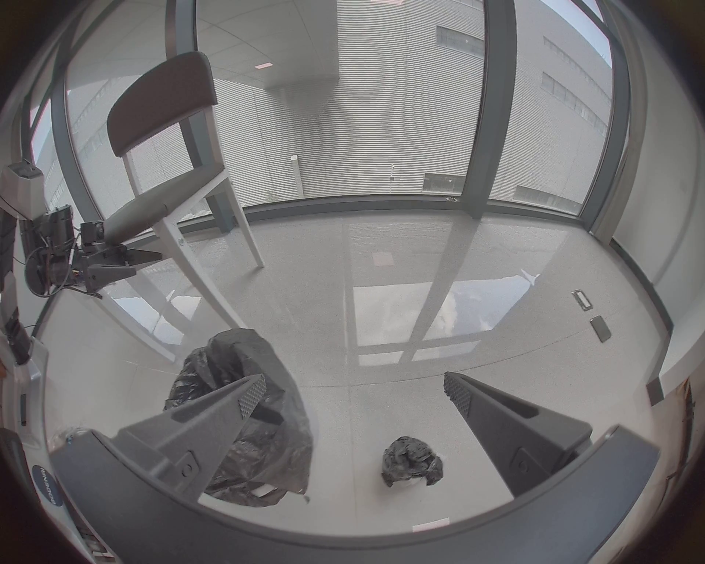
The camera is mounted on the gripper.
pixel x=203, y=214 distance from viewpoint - 1003mm
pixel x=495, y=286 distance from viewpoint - 626mm
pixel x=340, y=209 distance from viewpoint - 1006mm
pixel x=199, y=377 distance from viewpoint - 229mm
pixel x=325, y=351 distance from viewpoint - 505mm
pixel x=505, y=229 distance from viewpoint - 906mm
